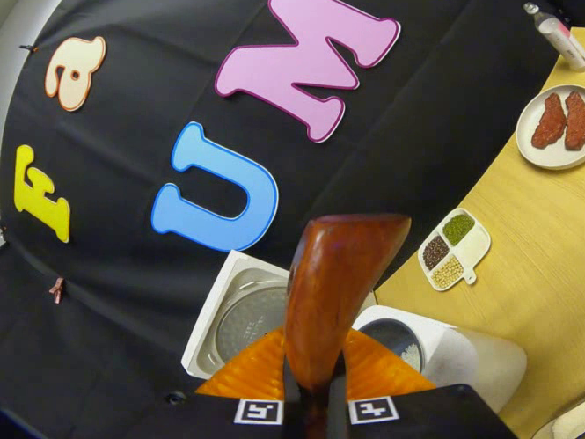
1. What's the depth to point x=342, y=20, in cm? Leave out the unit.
45.9
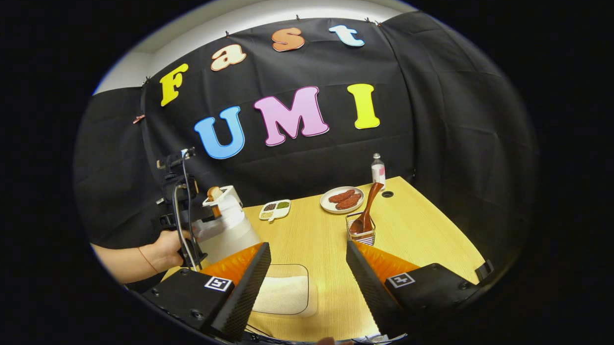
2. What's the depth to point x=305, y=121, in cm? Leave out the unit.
82.0
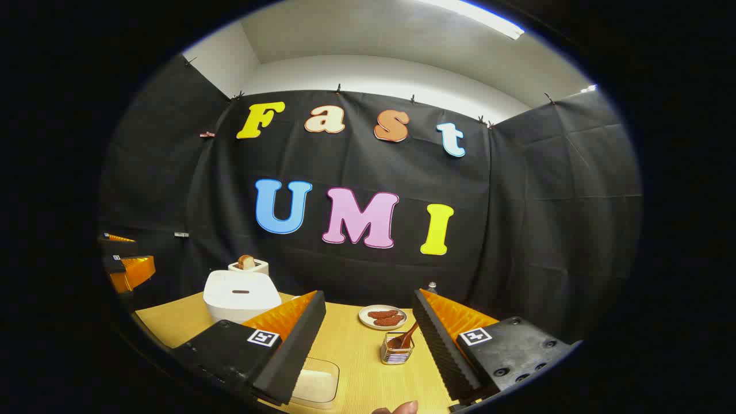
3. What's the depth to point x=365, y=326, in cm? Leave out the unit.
58.0
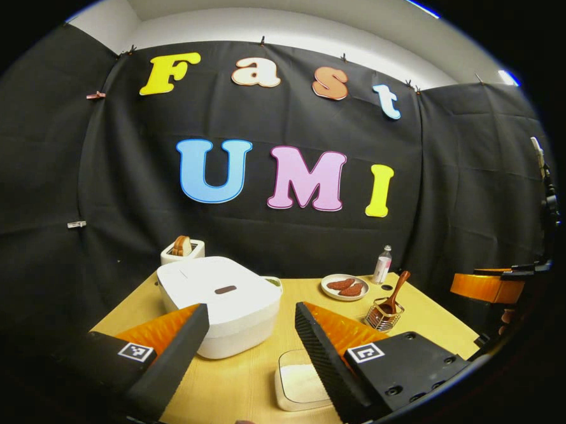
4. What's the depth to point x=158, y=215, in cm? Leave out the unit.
76.7
